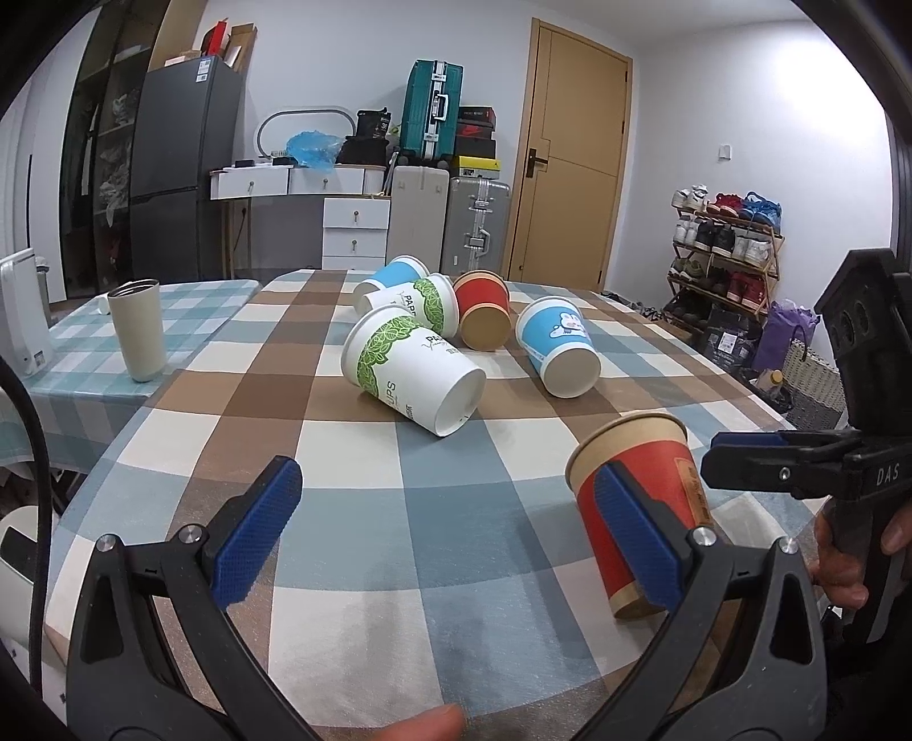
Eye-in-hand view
Input: For a two-finger grasp, how wide is the white-and-green cup at [400, 361]?
Output: 6.4 centimeters
Input: Pick the nearer of the blue cup at [552, 333] and the red cup at [483, 297].
Output: the blue cup
Input: What is the true length of the white-and-green cup at [400, 361], not its size in pixels?
Output: 11.1 centimeters
Input: What is the distance between the camera and the white-and-green cup at [400, 361]?
Output: 24.2 centimeters
